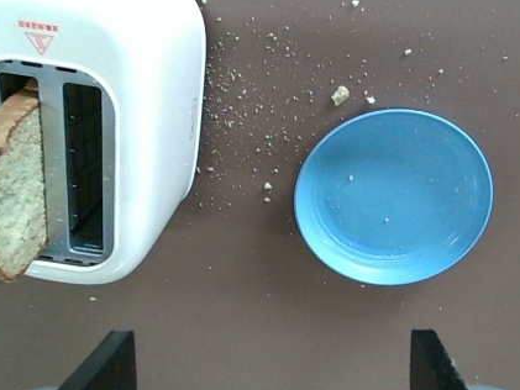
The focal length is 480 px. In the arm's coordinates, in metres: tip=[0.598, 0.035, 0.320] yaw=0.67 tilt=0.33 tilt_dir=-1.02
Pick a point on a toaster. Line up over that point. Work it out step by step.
Toaster: pixel (146, 124)
Going straight down, the gripper lands at: (305, 89)
Gap right in the picture ≈ -0.101 m
Gap up in the picture ≈ 0.019 m (as if seen from straight overhead; perspective puts the point's pixel below the landing spot)
Picture right, in the arm's axes = (cos(yaw), sin(yaw)) = (cos(0.67), sin(0.67)) = (0.784, 0.621)
Picture up, in the arm's axes = (-sin(yaw), cos(yaw)) = (-0.621, 0.784)
Move = gap right × picture right + gap up × picture up = -0.101 × (0.784, 0.621) + 0.019 × (-0.621, 0.784) = (-0.091, -0.048) m
Goal = tip + move = (0.598, 0.035) + (-0.091, -0.048) = (0.507, -0.013) m
Length of the move = √((-0.091)² + (-0.048)²) = 0.103 m
Lined up already (within 0.02 m)? 0.103 ≥ 0.02, so no
